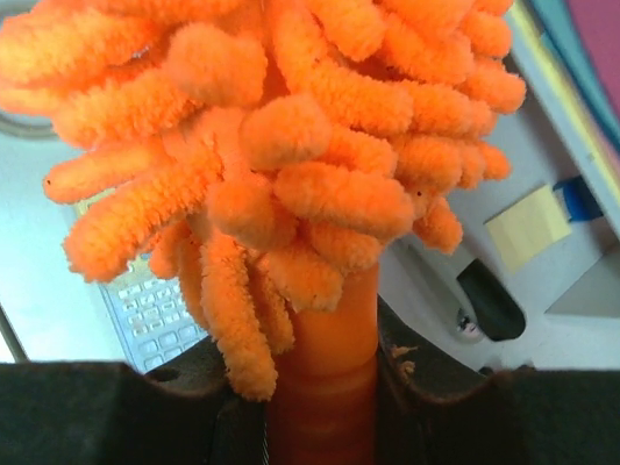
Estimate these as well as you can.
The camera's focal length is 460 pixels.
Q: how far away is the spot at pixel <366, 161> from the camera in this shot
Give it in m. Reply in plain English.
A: About 0.071 m.
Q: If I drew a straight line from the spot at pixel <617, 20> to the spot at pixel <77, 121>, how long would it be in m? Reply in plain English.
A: Approximately 0.340 m.
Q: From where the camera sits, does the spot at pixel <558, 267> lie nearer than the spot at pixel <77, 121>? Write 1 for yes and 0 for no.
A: 0
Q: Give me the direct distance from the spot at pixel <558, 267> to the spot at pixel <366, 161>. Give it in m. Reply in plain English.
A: It comes to 0.414 m.
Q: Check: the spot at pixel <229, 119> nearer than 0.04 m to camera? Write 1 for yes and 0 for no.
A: 0
